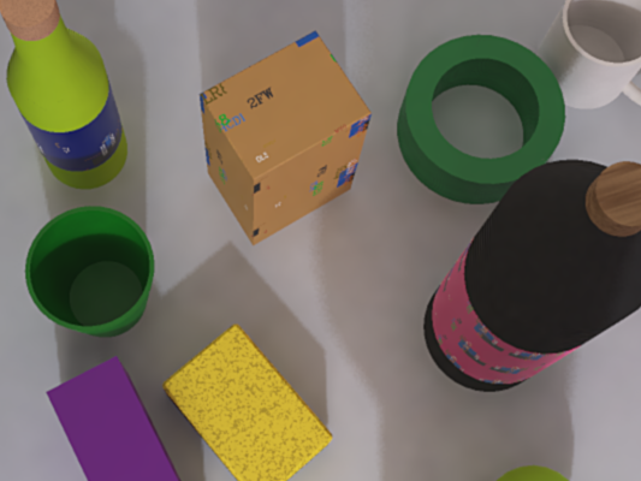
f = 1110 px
Of the spot at <269, 130> and the bottle at <547, 272>, the more remote from the camera is the spot at <269, 130>.
From the lens, the cup at <90, 271> is about 78.0cm away.
The range from the camera to the block at <126, 465> is 68.3cm.
Seen from the camera, the spot at <563, 468> lies at a depth of 76.8cm.
The z-distance from the camera to the spot at <600, 31> is 85.5cm.
The spot at <404, 117> sits 78.7cm from the camera.
